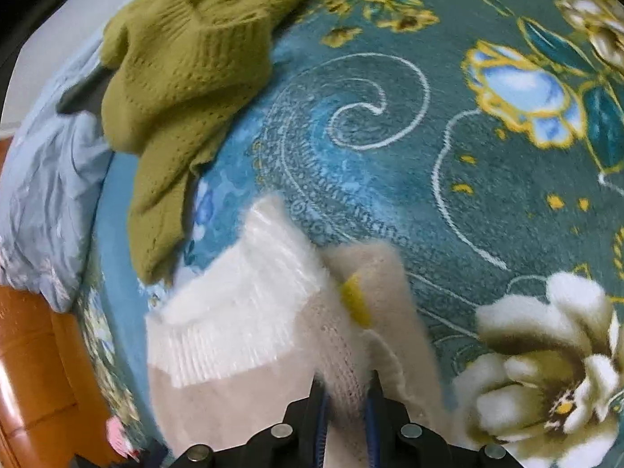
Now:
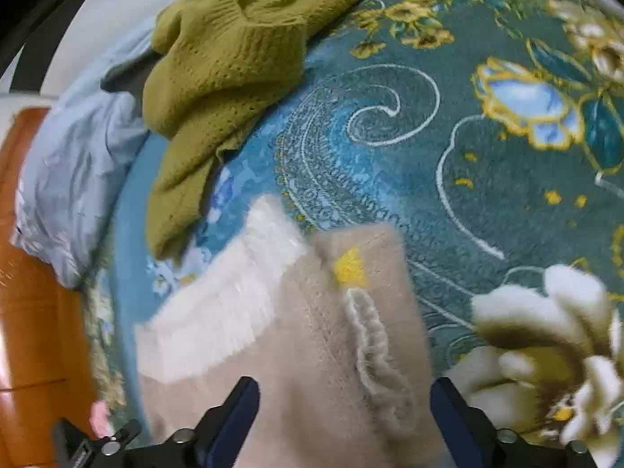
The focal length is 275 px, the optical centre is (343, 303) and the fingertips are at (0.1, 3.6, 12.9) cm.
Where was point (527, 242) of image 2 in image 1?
[530, 251]
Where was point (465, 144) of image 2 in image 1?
[461, 144]
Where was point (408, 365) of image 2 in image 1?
[418, 379]
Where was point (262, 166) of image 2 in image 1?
[241, 177]
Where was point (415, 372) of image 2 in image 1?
[425, 383]
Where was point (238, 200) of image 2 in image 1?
[221, 215]
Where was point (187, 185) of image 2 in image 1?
[165, 205]
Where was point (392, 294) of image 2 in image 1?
[397, 315]
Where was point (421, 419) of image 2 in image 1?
[436, 424]
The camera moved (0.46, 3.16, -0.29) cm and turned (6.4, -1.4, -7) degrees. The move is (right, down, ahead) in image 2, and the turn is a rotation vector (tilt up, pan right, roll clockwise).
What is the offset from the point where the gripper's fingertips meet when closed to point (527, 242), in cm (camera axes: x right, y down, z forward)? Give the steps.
Same point in image 1: (530, 251)
Lens distortion: too large to triangulate
Depth by eye ≈ 12.5 cm
Right of the camera ≈ 10.2 cm
Down from the camera ≈ -3.3 cm
Offset = (right, down, depth) − fingertips = (10.2, -3.3, 12.5) − (0.1, 3.6, 12.9) = (10.1, -6.9, -0.4) cm
Is that point where the fingertips would close? no
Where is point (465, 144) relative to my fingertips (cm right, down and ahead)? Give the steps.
Same point in image 1: (461, 144)
Lens distortion: too large to triangulate
Depth by eye ≈ 13.7 cm
Right of the camera ≈ 7.6 cm
Down from the camera ≈ -9.8 cm
Offset = (right, down, depth) − fingertips = (7.6, -9.8, 13.7) − (0.1, 3.6, 12.9) = (7.5, -13.4, 0.8) cm
Is that point where the fingertips would close? no
